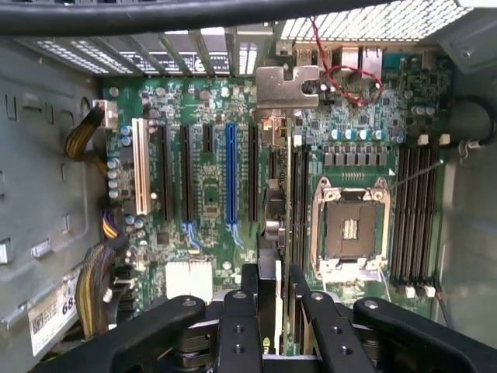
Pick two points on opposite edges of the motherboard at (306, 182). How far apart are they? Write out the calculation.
Physical span ~ 31.7 cm
Endpoints: (108, 181), (442, 184)
Span in pixels = sqrt((442 - 108)**2 + (184 - 181)**2) = 334 px
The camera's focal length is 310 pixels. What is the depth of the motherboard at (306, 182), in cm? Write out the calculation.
Distance from the camera = focal length * physical span / span in pixels = 310 * 31.7 / 334 = 29.4 cm
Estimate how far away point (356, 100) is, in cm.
27.9
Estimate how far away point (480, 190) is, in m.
0.255
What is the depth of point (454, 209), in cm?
28.4
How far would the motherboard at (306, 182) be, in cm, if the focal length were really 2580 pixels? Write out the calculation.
Distance from the camera = focal length * physical span / span in pixels = 2580 * 31.7 / 334 = 244.9 cm
